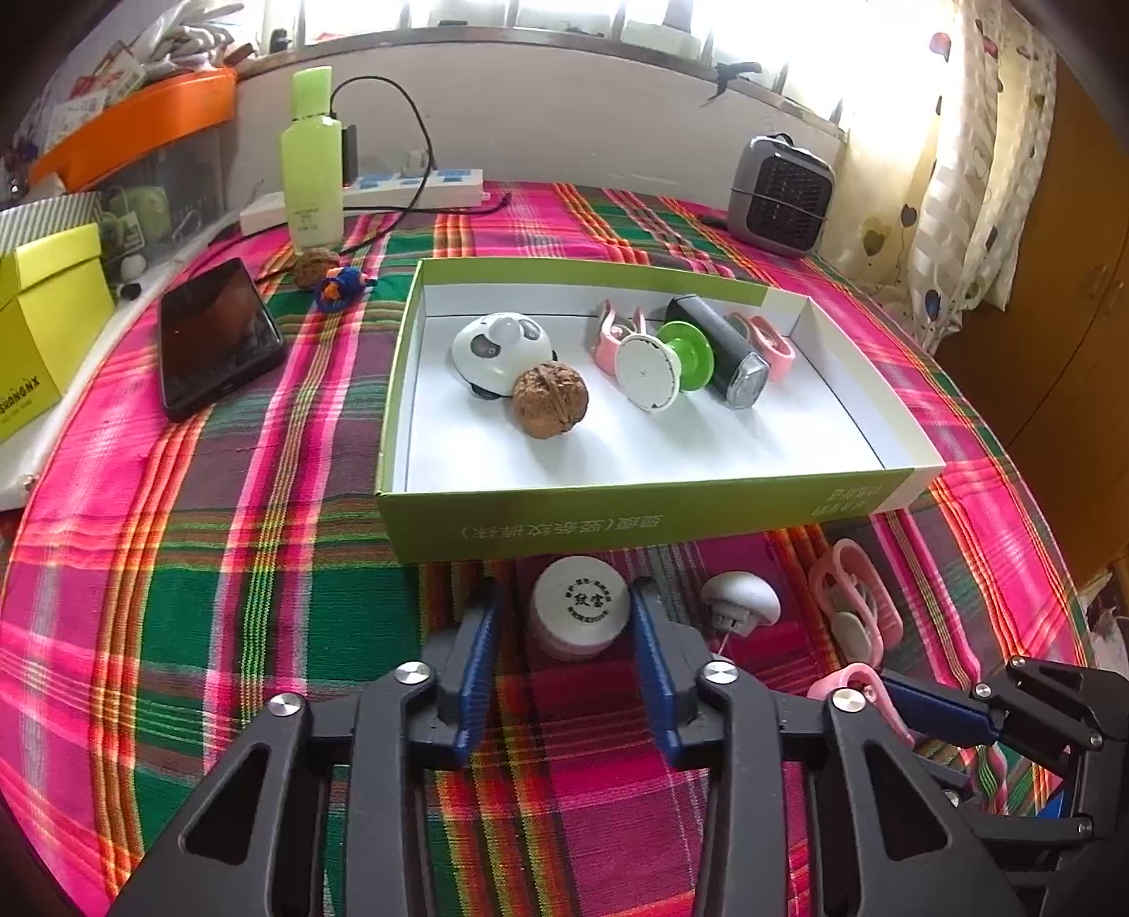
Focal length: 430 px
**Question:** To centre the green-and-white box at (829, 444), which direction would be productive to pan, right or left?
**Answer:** right

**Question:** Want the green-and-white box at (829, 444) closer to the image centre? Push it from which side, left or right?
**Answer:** right

